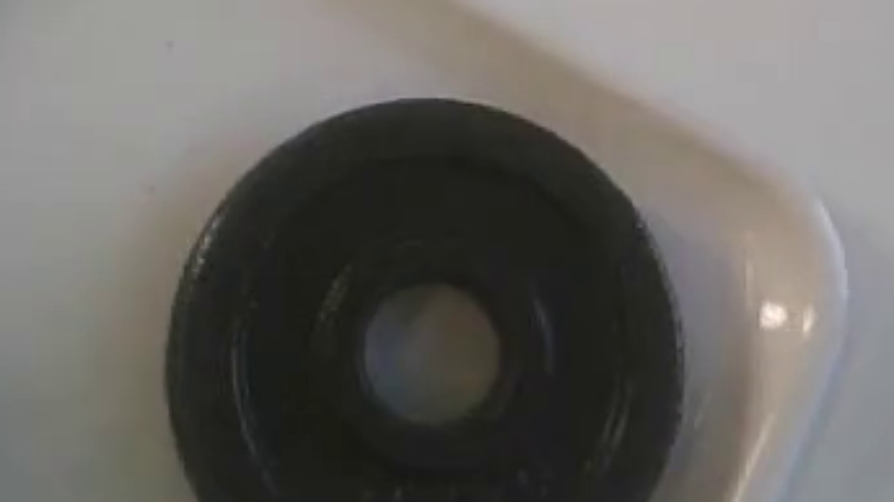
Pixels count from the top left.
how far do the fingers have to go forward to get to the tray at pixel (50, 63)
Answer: 13.7cm
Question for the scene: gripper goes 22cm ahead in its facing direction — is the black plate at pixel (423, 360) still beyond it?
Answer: no
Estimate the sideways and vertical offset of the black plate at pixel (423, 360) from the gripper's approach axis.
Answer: 0.9cm to the left, 5.2cm down
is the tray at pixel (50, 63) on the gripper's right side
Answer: no
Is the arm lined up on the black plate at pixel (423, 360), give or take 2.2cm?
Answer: no
